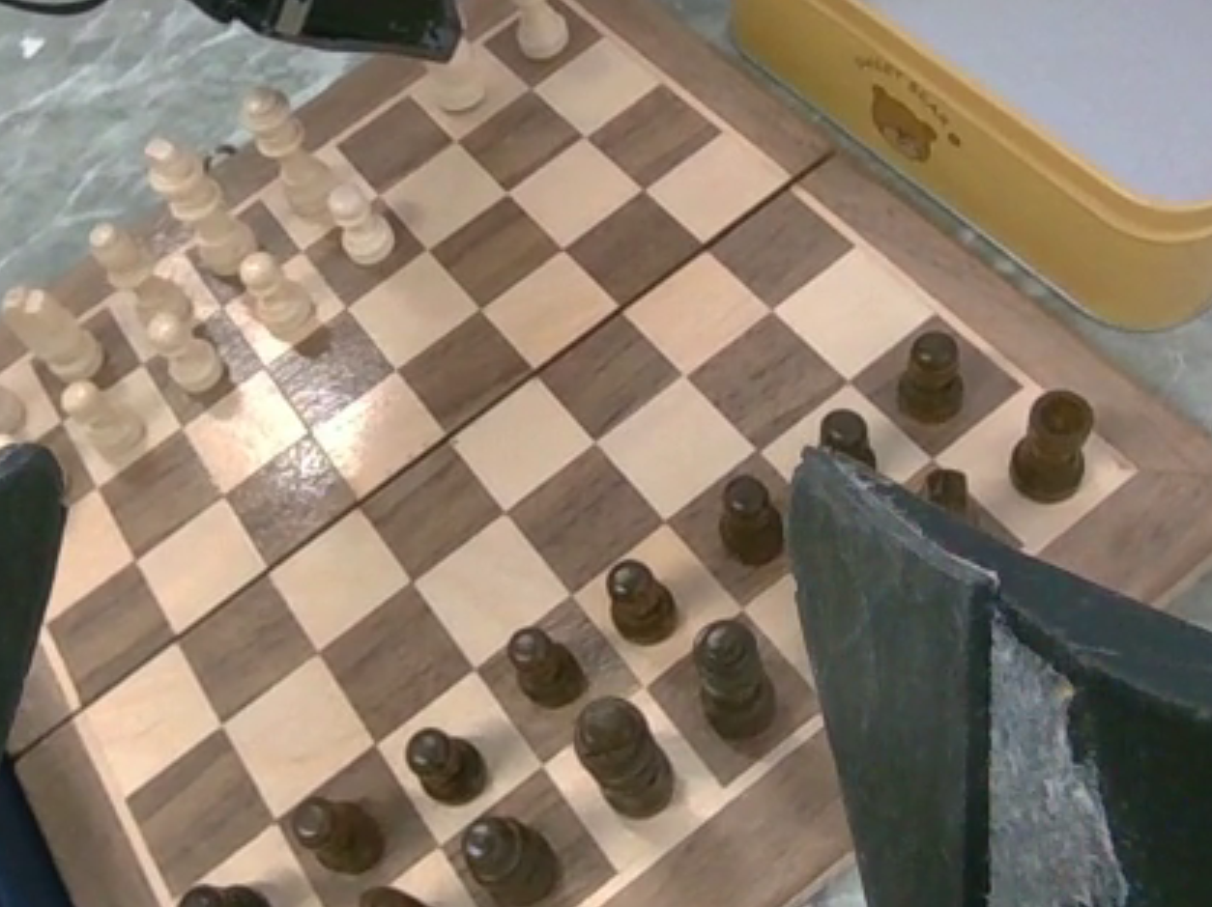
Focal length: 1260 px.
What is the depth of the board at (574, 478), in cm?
33.4
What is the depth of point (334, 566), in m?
0.34
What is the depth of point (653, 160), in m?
0.39
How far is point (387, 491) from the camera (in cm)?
35.0
